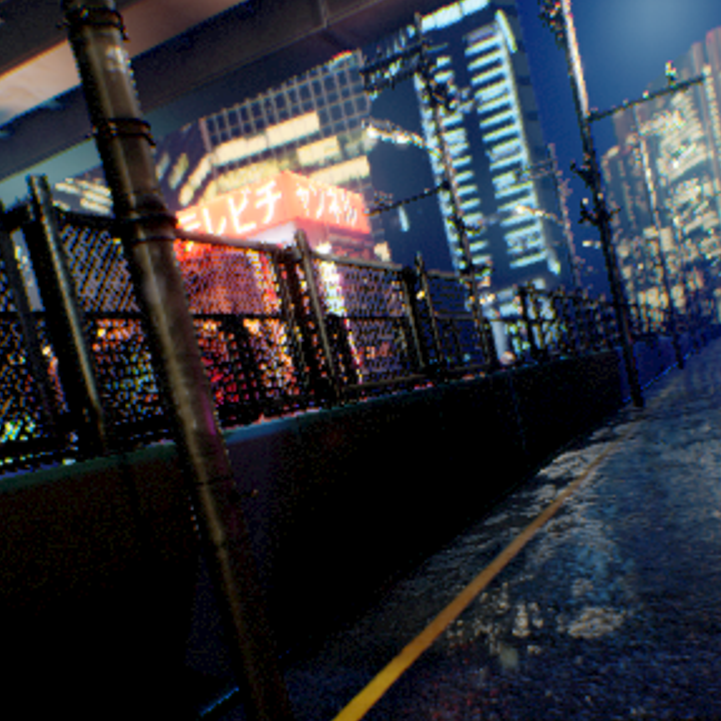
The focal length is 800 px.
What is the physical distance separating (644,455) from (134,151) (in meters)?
7.71

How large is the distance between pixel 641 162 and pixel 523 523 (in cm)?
2812

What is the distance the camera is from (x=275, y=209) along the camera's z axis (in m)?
72.5

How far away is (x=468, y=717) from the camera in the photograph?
3.03m

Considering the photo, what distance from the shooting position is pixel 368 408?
6.34 metres

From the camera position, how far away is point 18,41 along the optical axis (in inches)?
942

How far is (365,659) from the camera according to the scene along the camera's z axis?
13.4ft

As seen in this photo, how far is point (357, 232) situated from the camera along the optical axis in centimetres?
8212

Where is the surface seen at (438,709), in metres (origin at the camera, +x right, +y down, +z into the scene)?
(0.33, 1.48, 3.18)

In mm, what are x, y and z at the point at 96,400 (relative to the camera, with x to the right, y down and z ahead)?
(-1226, 219, 3757)

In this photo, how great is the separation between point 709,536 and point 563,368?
8.78 m

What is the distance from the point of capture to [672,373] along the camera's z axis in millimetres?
29857

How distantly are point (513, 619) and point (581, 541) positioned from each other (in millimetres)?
1712

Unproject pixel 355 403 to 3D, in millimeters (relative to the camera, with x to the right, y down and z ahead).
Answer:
(-35, 374, 6079)

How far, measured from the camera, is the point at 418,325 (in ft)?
28.0

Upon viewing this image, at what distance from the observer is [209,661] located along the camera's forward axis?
3.89 m
